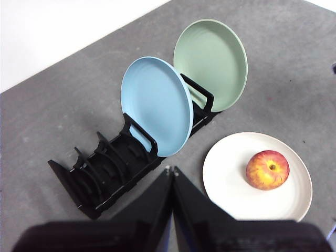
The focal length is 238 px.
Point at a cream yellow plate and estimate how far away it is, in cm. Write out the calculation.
Position in the image: (231, 174)
Edge pixels: (202, 175), (310, 177)
Apparent size = √((310 − 202)² + (177 − 175)²) = 108 px
Physical size ≈ 20.5 cm
Distance = focal length × physical size ÷ apparent size = 238 × 20.5 ÷ 108 = 45.2 cm
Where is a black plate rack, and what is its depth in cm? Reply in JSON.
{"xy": [105, 179], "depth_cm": 48.6}
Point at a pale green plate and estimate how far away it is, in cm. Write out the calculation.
Position in the image: (212, 63)
Edge pixels: (186, 28), (241, 93)
Apparent size = √((241 − 186)² + (93 − 28)²) = 85 px
Physical size ≈ 18.9 cm
Distance = focal length × physical size ÷ apparent size = 238 × 18.9 ÷ 85 = 52.9 cm
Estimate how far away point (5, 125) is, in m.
0.604
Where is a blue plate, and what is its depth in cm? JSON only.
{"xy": [155, 105], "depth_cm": 49.9}
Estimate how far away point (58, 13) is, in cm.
65.7
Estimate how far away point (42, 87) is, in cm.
67.3
